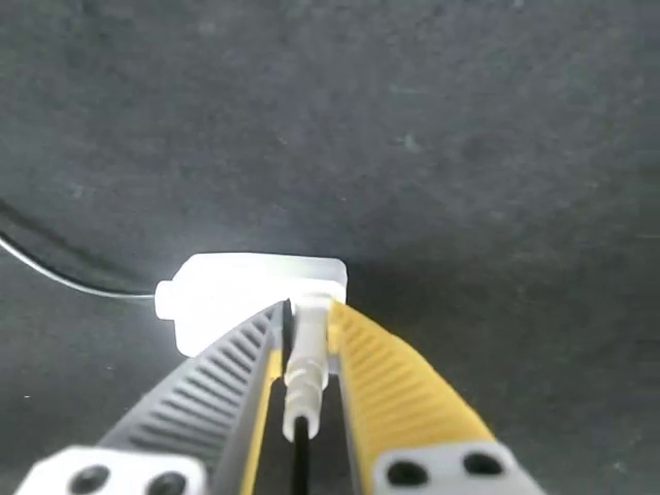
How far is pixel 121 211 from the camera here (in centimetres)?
15.2

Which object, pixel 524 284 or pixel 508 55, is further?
pixel 524 284

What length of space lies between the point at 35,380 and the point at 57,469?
15.8cm

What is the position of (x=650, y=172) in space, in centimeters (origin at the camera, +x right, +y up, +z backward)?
(8.2, 1.7, -11.6)

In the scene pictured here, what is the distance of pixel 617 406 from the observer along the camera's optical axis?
0.151 m

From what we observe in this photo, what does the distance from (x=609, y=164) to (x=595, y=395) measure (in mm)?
78

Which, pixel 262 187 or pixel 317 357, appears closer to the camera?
pixel 317 357

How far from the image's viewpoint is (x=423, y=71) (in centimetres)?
11.6

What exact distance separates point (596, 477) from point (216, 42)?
0.628 ft

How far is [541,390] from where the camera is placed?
6.08 inches

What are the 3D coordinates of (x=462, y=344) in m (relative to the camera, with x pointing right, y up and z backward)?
(0.046, -0.034, -0.152)

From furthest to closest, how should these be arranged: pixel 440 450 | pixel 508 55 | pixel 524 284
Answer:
pixel 524 284 > pixel 508 55 > pixel 440 450

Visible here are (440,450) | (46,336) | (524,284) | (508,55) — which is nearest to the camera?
(440,450)

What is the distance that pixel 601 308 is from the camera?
13.7 centimetres

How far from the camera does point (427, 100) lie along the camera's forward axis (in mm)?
119

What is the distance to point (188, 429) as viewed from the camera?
3.26 inches

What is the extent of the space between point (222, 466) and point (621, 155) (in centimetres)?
11.4

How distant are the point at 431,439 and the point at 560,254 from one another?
7.6cm

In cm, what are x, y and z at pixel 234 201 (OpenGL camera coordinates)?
(-2.6, 1.2, -14.3)

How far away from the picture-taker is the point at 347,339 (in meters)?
0.116

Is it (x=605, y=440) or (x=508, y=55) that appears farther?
(x=605, y=440)

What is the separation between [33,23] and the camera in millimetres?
129

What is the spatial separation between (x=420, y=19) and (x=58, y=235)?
5.30 inches
